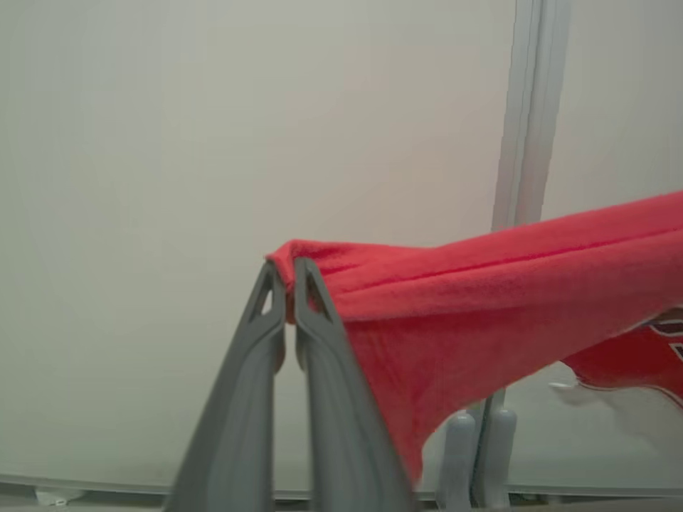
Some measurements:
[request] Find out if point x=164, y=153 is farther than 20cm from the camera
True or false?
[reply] true
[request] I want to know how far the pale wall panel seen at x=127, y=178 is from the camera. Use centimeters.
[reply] ~42.4cm
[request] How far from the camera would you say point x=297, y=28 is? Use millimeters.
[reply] ~381mm
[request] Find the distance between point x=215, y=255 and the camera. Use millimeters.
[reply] ~467mm
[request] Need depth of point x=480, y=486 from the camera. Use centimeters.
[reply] ~58.0cm
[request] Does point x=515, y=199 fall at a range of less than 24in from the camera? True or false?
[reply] true
